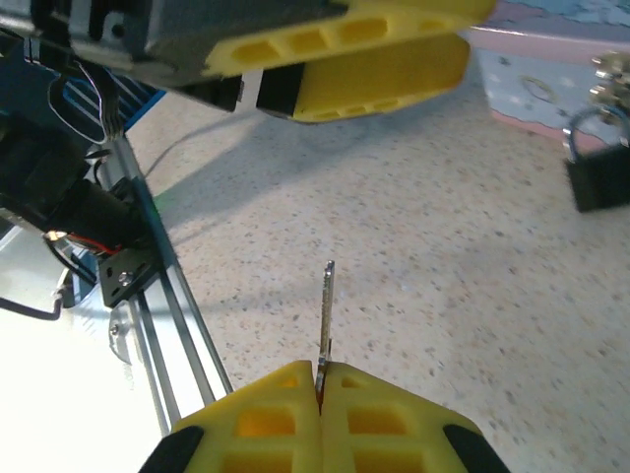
Operator: Report the depth value at point <611, 43>. [m]
Robot: approx. 0.158 m
Operator: Report the depth value at point <614, 212>. [m]
Robot: approx. 0.194 m
Operator: Report the depth value at point <442, 284>. [m]
Robot: approx. 0.221 m
Operator: Report the depth value at point <245, 151>. [m]
Robot: approx. 0.400 m
